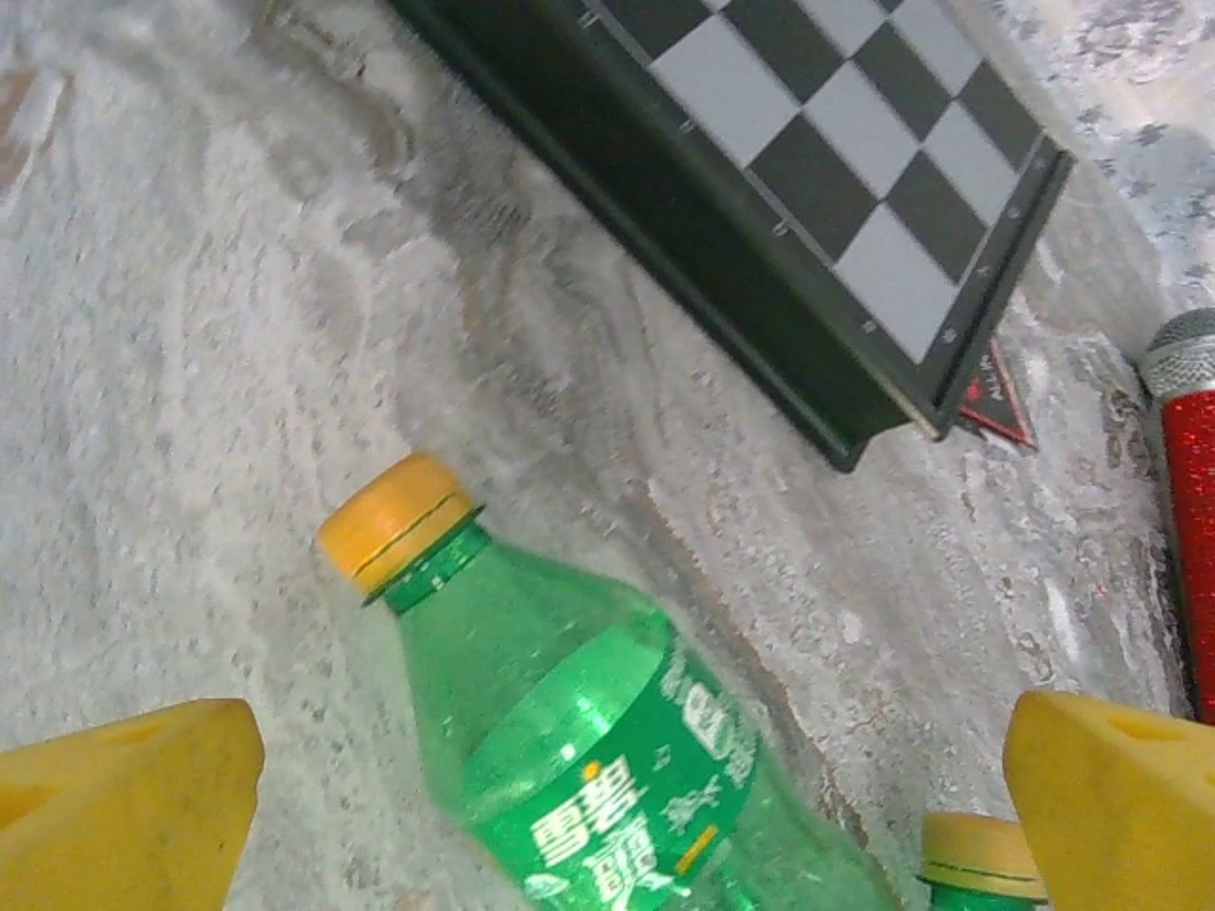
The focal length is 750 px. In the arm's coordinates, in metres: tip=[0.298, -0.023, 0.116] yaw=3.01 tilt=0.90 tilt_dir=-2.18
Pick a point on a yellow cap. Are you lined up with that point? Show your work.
Yellow cap: at (393, 520)
Where the gripper would land if it went straight down: (485, 726)
Offset right in the picture ≈ -0.019 m
Offset up in the picture ≈ 0.037 m
Picture right, in the arm's axes = (cos(yaw), sin(yaw)) = (cos(3.01), sin(3.01)) = (-0.991, 0.131)
Picture up, in the arm's axes = (-sin(yaw), cos(yaw)) = (-0.131, -0.991)
Move = offset right × picture right + offset up × picture up = -0.019 × (-0.991, 0.131) + 0.037 × (-0.131, -0.991) = (0.014, -0.039) m
Goal = tip + move = (0.298, -0.023) + (0.014, -0.039) = (0.312, -0.062) m
Length of the move = √(0.014² + (-0.039)²) = 0.041 m
Lined up (within 0.02 m)? 0.041 ≥ 0.02, so no
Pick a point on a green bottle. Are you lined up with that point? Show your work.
Green bottle: at (589, 750)
Where the gripper would land if it went straight down: (485, 726)
Offset right in the picture ≈ 0.016 m
Offset up in the picture ≈ -0.004 m
Picture right, in the arm's axes = (cos(yaw), sin(yaw)) = (cos(3.01), sin(3.01)) = (-0.991, 0.131)
Picture up, in the arm's axes = (-sin(yaw), cos(yaw)) = (-0.131, -0.991)
Move = offset right × picture right + offset up × picture up = 0.016 × (-0.991, 0.131) + (-0.004) × (-0.131, -0.991) = (-0.015, 0.006) m
Goal = tip + move = (0.298, -0.023) + (-0.015, 0.006) = (0.283, -0.017) m
Length of the move = √((-0.015)² + 0.006²) = 0.016 m
Lined up (within 0.02 m)? 0.016 < 0.02, so yes
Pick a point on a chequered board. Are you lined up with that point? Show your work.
Chequered board: at (859, 112)
Where the gripper would land if it went straight down: (485, 726)
Offset right in the picture ≈ 0.121 m
Offset up in the picture ≈ 0.194 m
Picture right, in the arm's axes = (cos(yaw), sin(yaw)) = (cos(3.01), sin(3.01)) = (-0.991, 0.131)
Picture up, in the arm's axes = (-sin(yaw), cos(yaw)) = (-0.131, -0.991)
Move = offset right × picture right + offset up × picture up = 0.121 × (-0.991, 0.131) + 0.194 × (-0.131, -0.991) = (-0.145, -0.176) m
Goal = tip + move = (0.298, -0.023) + (-0.145, -0.176) = (0.153, -0.199) m
Length of the move = √((-0.145)² + (-0.176)²) = 0.228 m
Lined up (within 0.02 m)? 0.228 ≥ 0.02, so no
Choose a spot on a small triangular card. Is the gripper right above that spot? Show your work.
Small triangular card: at (993, 407)
Where the gripper would land if it went straight down: (485, 726)
Offset right in the picture ≈ 0.219 m
Offset up in the picture ≈ 0.117 m
Picture right, in the arm's axes = (cos(yaw), sin(yaw)) = (cos(3.01), sin(3.01)) = (-0.991, 0.131)
Picture up, in the arm's axes = (-sin(yaw), cos(yaw)) = (-0.131, -0.991)
Move = offset right × picture right + offset up × picture up = 0.219 × (-0.991, 0.131) + 0.117 × (-0.131, -0.991) = (-0.232, -0.087) m
Goal = tip + move = (0.298, -0.023) + (-0.232, -0.087) = (0.066, -0.110) m
Length of the move = √((-0.232)² + (-0.087)²) = 0.248 m
Lined up (within 0.02 m)? 0.248 ≥ 0.02, so no
